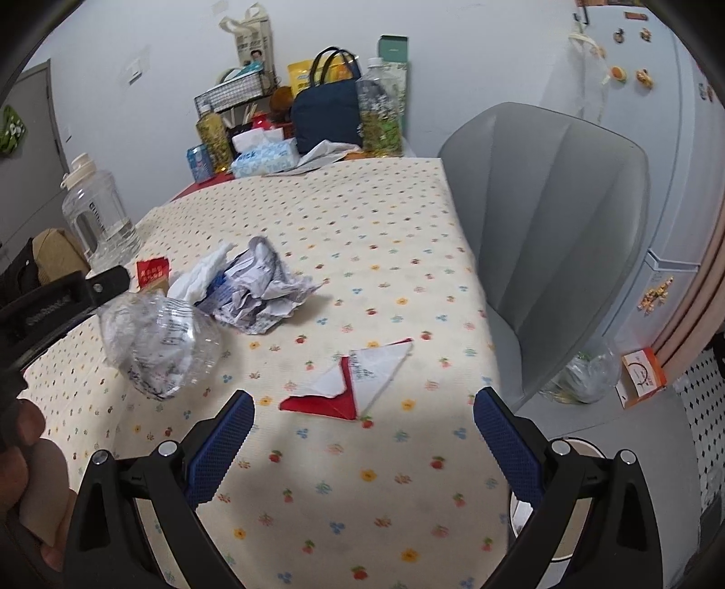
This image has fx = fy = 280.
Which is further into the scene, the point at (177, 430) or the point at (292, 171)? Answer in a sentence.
The point at (292, 171) is further away.

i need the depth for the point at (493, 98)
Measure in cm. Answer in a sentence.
I'd estimate 68.0 centimetres.

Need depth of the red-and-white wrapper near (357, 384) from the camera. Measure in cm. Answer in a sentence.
I'd say 16.4 centimetres.

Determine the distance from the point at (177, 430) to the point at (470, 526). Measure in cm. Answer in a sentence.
It's about 19.2 centimetres.

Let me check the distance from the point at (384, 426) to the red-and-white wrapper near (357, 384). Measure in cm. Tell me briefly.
approx 3.0 centimetres

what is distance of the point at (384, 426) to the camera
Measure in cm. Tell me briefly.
Approximately 14.8 centimetres.

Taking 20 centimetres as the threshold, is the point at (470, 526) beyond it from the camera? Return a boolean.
false

